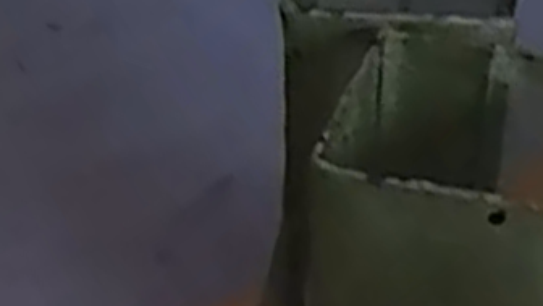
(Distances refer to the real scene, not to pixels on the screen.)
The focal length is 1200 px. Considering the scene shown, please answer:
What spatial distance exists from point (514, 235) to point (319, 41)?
0.209 m

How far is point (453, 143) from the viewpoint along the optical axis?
771mm

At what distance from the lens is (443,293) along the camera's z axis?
614mm

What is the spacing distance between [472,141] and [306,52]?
12.0 centimetres

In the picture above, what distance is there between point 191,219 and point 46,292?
0.653 feet

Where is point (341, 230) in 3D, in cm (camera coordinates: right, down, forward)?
(3.6, 4.0, 61.7)

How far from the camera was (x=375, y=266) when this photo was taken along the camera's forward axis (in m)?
0.620

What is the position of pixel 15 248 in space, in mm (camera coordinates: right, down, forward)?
(-301, 112, 1390)

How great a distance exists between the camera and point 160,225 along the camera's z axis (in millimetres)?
1470

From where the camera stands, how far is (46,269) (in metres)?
1.429

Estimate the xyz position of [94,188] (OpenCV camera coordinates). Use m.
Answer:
(-0.208, 0.042, 1.403)

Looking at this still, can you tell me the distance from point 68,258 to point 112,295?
7.9cm

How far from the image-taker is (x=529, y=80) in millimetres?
707

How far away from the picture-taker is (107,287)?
1474 mm

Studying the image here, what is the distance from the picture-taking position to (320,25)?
740mm

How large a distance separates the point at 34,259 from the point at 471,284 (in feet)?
2.936

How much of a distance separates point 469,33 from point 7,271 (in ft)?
2.695

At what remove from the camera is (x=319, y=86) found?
761mm
